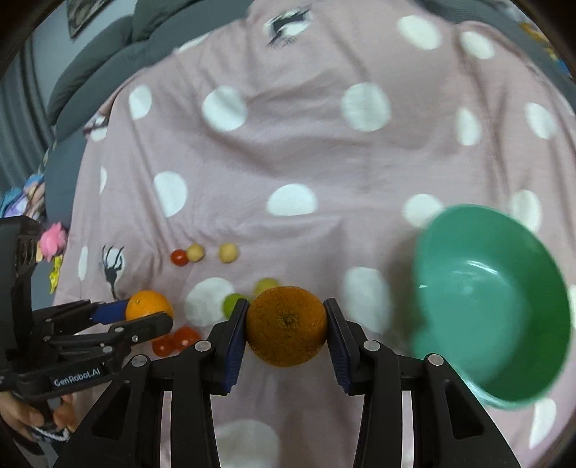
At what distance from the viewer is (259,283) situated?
0.233 metres

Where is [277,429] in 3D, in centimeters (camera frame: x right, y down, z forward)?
(-0.8, 15.0, 13.7)

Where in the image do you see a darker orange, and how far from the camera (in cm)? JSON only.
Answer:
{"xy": [286, 326], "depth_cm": 9.6}

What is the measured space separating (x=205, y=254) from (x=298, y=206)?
155mm

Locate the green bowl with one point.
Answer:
[497,230]

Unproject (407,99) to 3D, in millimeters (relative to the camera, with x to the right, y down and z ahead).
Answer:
(173, -211, 232)

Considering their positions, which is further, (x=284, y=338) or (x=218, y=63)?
(x=218, y=63)

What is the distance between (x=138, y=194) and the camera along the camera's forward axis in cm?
30.5

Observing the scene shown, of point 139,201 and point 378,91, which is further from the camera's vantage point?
point 139,201

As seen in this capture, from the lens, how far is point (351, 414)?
0.402ft

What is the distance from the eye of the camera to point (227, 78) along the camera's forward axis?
0.242 metres

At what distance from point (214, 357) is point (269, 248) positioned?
0.222 metres

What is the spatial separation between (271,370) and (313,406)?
0.181ft

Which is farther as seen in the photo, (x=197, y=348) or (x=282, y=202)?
(x=282, y=202)

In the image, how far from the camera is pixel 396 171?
0.298 m

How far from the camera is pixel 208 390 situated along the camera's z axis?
0.060 meters

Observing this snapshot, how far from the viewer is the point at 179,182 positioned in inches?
12.26

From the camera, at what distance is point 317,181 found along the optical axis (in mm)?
322

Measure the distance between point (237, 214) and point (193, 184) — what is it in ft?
0.305
